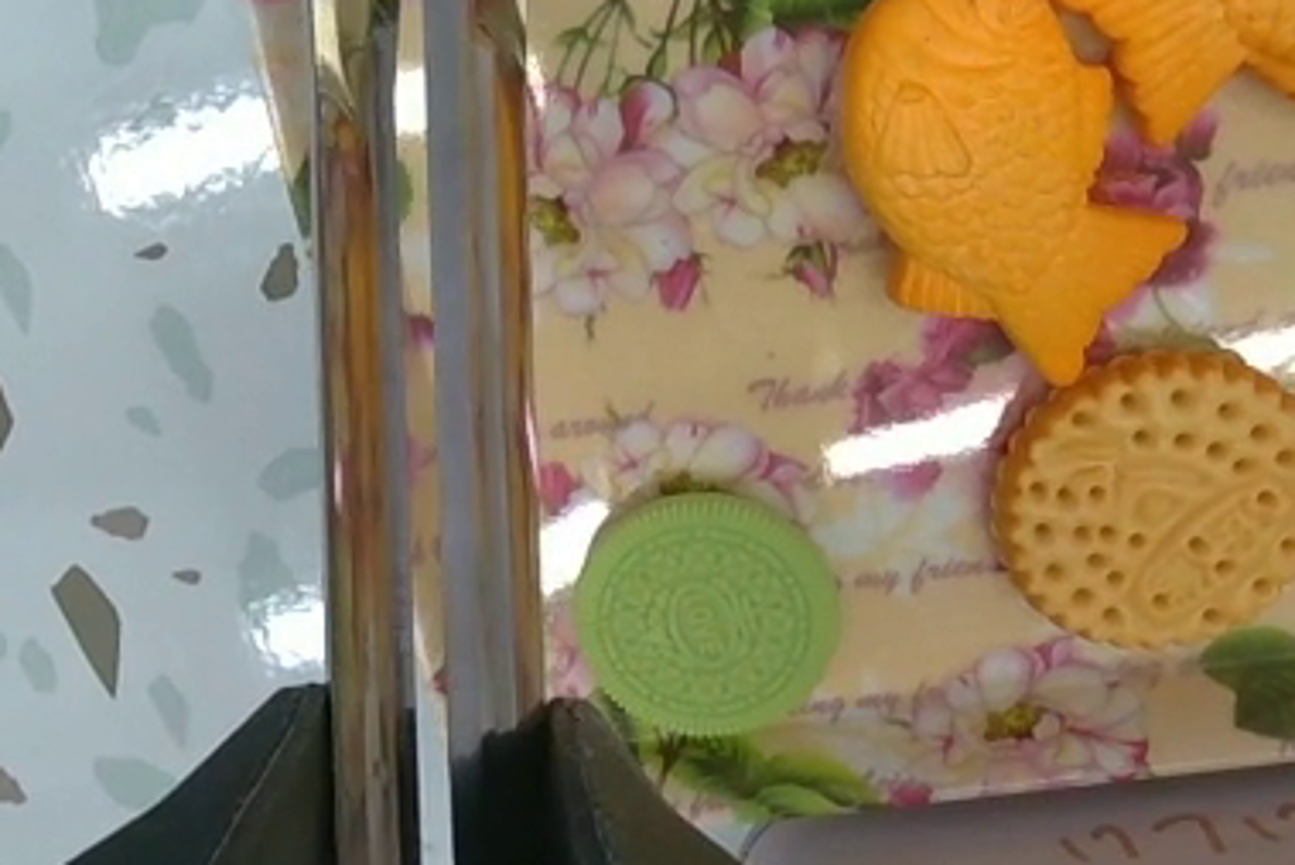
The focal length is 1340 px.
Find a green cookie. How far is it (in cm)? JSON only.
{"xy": [709, 610], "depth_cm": 22.3}
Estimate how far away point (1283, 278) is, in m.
0.197
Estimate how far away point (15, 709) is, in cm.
26.7
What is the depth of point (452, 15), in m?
0.137
